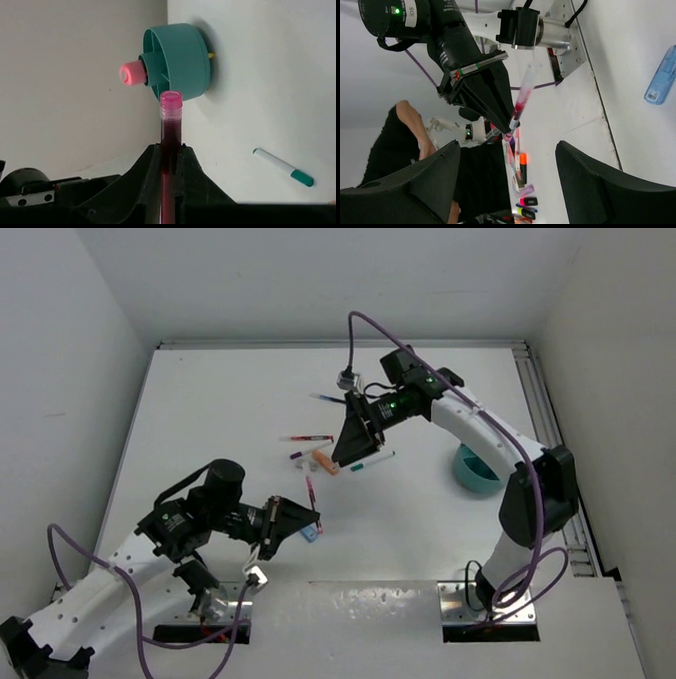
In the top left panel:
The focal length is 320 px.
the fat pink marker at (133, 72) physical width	4.8 cm.
